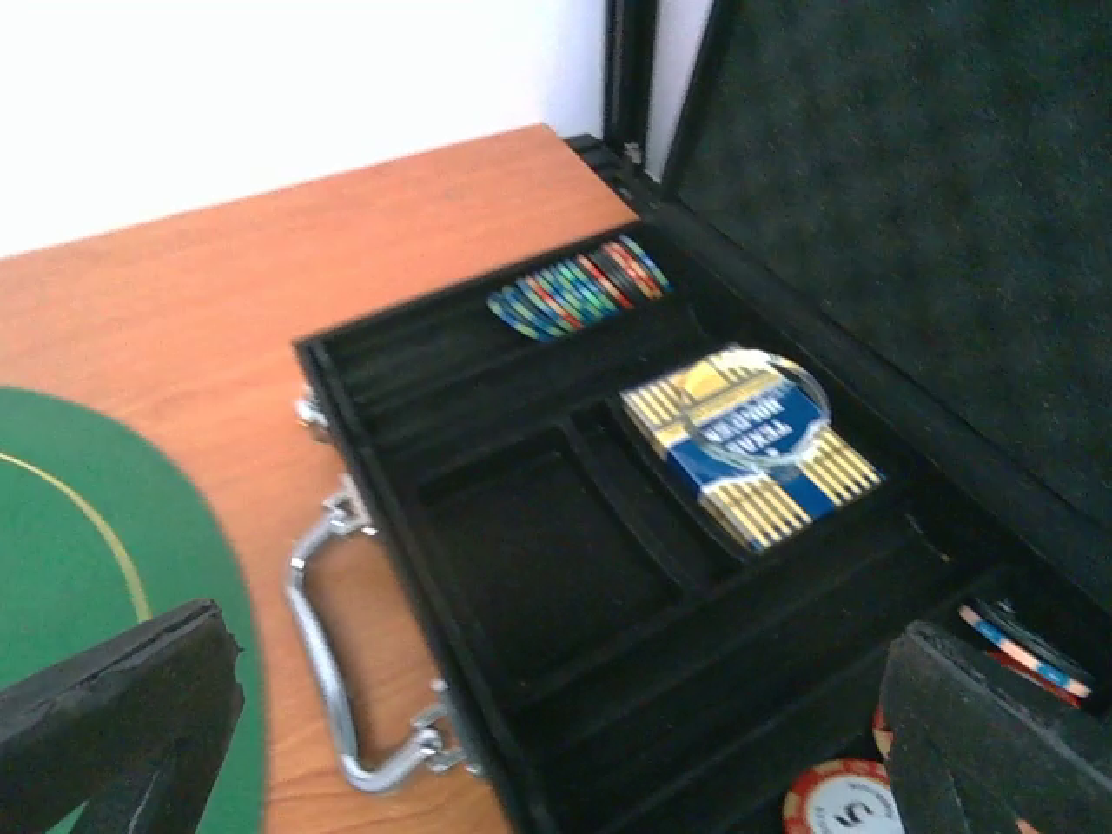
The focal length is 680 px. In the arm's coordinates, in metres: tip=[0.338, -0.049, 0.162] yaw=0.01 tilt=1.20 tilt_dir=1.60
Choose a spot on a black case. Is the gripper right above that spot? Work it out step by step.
Black case: at (878, 209)
Where the gripper would land: below the image
Offset right in the image ≈ 0.123 m
Offset up in the image ≈ 0.211 m
Image right, in the arm's axes = (cos(yaw), sin(yaw)) = (cos(0.01), sin(0.01)) = (1.000, 0.010)
Image up, in the arm's axes = (-sin(yaw), cos(yaw)) = (-0.010, 1.000)
Move = offset right × image right + offset up × image up = 0.123 × (1.000, 0.010) + 0.211 × (-0.010, 1.000) = (0.121, 0.212) m
Target = tip + move = (0.338, -0.049) + (0.121, 0.212) = (0.459, 0.163) m
Distance to move = √(0.121² + 0.212²) = 0.244 m
Lined up (within 0.02 m)? 0.244 ≥ 0.02, so no
